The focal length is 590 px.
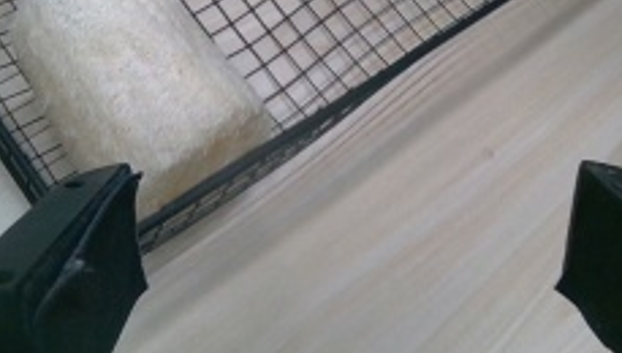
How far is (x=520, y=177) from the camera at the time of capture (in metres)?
0.294

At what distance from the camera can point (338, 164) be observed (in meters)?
0.263

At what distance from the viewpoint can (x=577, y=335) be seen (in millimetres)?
279

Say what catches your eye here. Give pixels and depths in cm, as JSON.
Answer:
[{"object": "sponge", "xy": [129, 90], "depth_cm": 17.4}]

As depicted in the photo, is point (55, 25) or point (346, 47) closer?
point (55, 25)

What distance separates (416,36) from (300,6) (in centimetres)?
6.1

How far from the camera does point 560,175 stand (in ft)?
0.996

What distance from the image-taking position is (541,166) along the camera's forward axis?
11.82 inches

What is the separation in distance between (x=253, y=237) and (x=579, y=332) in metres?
0.161

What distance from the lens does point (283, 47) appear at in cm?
27.1

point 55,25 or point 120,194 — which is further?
point 55,25

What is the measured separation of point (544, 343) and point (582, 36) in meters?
0.176

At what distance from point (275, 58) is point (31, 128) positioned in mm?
108

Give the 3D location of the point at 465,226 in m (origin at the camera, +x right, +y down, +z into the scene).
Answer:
(0.072, 0.023, 0.276)

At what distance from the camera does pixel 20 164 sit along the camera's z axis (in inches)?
8.42

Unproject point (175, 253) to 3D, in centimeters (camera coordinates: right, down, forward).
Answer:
(-5.3, 3.0, 22.9)

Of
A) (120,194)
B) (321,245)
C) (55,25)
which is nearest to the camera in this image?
(120,194)

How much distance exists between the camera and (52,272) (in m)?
0.067
